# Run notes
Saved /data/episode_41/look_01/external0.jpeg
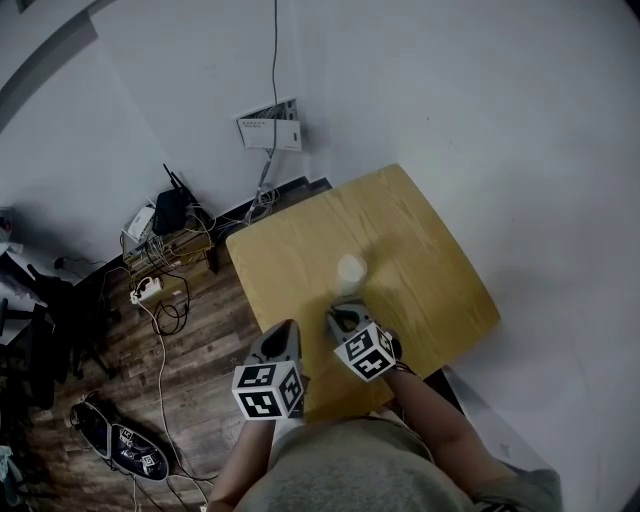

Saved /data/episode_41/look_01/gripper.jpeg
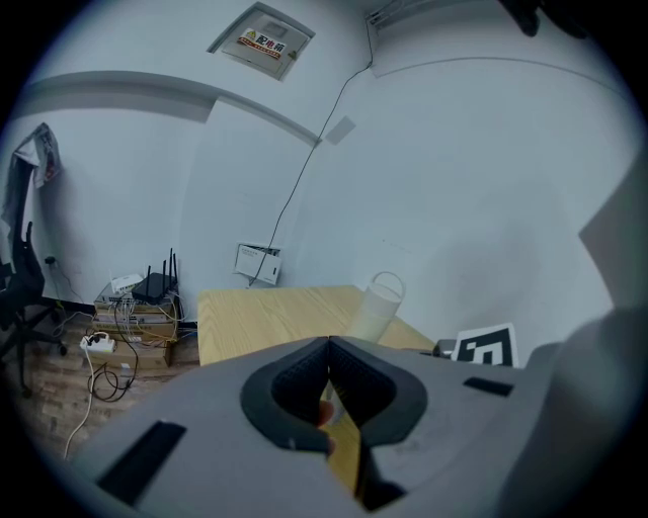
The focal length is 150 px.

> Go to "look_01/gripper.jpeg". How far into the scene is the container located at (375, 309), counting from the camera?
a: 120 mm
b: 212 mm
b
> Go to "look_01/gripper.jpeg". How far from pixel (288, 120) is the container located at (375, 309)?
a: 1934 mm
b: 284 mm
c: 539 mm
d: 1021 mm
d
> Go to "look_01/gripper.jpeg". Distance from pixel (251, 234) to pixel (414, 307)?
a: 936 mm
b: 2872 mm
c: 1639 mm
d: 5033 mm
a
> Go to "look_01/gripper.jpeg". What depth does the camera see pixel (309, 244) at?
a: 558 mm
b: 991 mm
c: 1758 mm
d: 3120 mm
b
